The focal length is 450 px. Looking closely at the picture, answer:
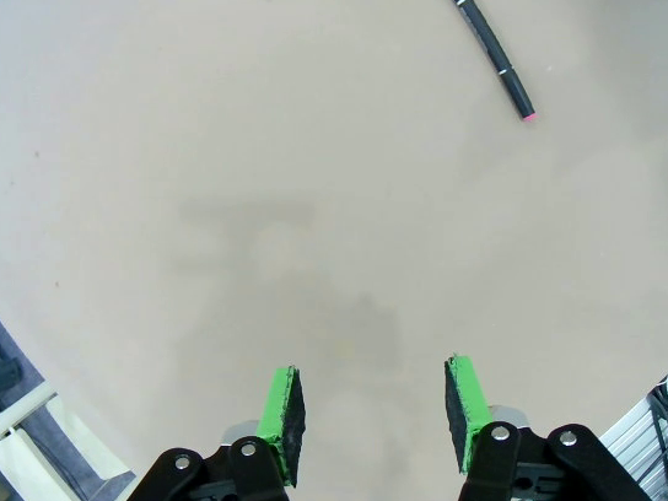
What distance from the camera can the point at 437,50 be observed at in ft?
0.831

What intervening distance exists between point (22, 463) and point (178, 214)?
1131mm

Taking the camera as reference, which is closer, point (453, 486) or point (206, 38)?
point (206, 38)

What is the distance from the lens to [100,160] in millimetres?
268

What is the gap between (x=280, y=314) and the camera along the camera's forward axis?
285mm

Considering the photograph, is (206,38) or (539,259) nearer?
(206,38)

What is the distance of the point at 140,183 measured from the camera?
27.1cm

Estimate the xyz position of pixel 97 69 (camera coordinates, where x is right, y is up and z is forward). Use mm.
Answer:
(-162, 124, 257)

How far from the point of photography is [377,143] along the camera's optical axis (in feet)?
0.868

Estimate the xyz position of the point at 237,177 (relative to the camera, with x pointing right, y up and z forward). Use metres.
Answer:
(-0.060, 0.045, 0.270)

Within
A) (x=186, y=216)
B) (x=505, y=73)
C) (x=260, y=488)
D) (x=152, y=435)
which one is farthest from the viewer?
(x=152, y=435)

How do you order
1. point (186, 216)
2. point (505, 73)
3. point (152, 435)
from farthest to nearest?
point (152, 435), point (186, 216), point (505, 73)

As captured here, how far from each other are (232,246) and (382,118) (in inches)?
4.82

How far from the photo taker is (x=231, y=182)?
27.0 cm

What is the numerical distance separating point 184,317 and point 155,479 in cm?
20.6

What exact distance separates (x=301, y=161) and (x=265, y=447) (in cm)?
19.6

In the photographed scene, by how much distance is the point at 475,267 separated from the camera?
27.8cm

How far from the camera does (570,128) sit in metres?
0.259

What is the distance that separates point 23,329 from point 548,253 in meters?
0.397

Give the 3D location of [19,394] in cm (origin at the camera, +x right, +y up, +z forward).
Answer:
(-115.4, -50.8, 126.9)

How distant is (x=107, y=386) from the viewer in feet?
0.979

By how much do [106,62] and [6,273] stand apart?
0.586 feet

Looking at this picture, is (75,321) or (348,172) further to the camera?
(75,321)
